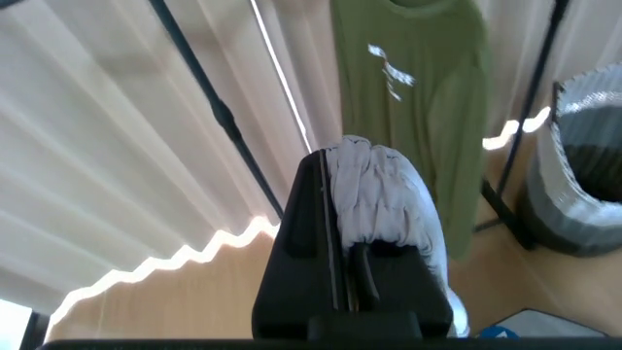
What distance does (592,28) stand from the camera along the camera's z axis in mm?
1029

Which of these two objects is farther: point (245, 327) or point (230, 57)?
point (245, 327)

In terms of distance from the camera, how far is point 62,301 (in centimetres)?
140.9

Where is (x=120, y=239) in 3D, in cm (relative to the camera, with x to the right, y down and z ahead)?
(-70.2, 24.7, 119.1)

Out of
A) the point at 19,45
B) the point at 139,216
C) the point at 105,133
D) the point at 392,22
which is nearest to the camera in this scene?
the point at 392,22

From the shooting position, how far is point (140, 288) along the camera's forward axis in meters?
1.374

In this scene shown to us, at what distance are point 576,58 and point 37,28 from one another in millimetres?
1558

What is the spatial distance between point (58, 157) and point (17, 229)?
0.383 meters

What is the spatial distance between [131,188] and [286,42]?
66.5 centimetres

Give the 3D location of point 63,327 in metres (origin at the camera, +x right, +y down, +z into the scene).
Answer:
(-1.041, 0.658, 1.355)

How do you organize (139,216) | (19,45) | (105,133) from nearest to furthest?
(19,45) < (105,133) < (139,216)

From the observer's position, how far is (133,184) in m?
1.001

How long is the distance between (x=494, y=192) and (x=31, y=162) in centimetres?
146.6

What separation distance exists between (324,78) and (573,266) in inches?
39.46

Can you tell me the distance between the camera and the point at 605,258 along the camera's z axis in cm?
101.3

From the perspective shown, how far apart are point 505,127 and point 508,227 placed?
1.353ft

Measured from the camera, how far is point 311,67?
2.820 feet

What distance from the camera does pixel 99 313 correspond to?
1.352 metres

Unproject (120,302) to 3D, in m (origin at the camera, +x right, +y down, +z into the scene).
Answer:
(-0.798, 0.554, 1.358)

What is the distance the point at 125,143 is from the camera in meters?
0.878

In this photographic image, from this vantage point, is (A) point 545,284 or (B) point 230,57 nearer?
(B) point 230,57

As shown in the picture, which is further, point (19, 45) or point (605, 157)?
point (605, 157)

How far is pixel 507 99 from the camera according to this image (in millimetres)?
1154
